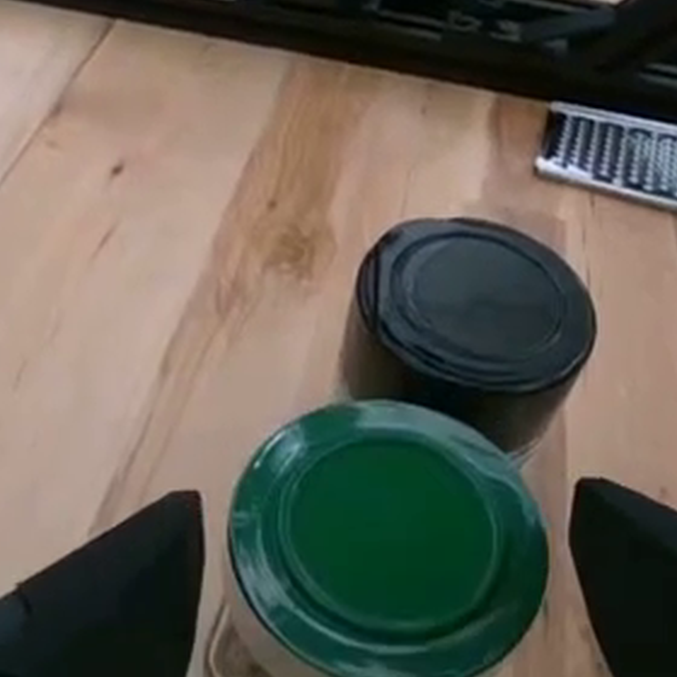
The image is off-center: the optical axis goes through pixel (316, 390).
Q1. Along the camera axes (x right, y down, z forward), how far is the green-lidded jar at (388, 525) from the camera in each direction? Give signed values in centimetres.
A1. (1.0, 1.9, 10.7)

Q2. Please state where the black lid is relative to the camera as three numbers (x, y, z) in centimetres, using axes x right, y down, z forward.
A2. (2.8, -1.6, 14.1)

